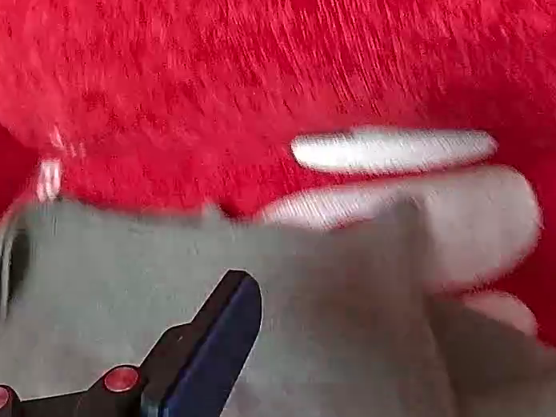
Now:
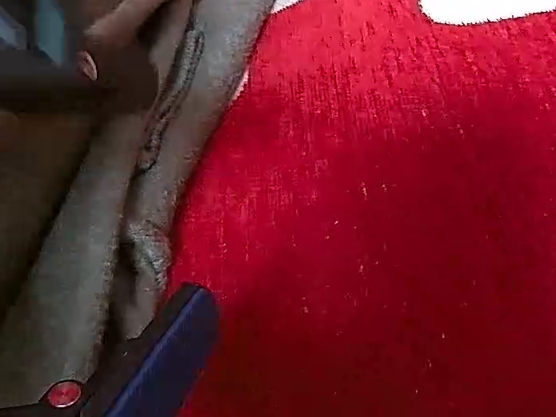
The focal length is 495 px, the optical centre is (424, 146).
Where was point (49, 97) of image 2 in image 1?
moved
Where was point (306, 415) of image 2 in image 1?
out of view
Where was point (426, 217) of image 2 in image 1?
out of view
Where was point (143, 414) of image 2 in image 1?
on the gripper
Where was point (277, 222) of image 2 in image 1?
out of view
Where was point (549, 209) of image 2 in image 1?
out of view
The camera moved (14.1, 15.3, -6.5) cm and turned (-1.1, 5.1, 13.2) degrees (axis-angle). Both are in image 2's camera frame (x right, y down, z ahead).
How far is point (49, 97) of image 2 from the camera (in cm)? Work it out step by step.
In image 1: it moved, so can't triangulate
Depth by eye ≈ 9.5 cm
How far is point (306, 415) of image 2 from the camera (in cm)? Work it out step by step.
In image 1: out of view, so can't triangulate
Depth by eye ≈ 11.5 cm
